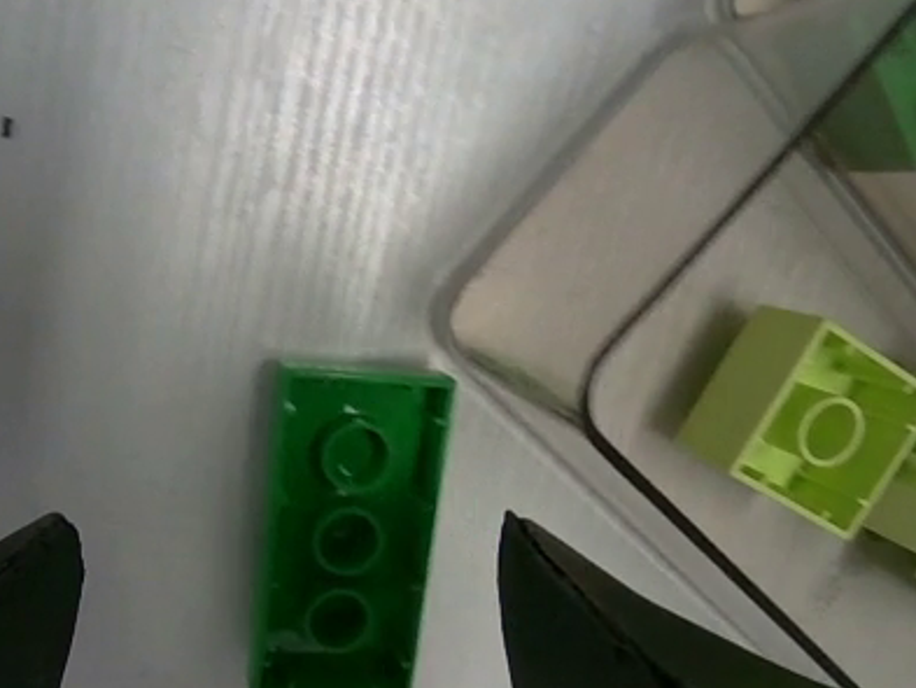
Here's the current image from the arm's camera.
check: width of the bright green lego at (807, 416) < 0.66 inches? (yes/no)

No

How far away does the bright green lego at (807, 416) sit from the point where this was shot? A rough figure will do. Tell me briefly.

Close to 6 inches.

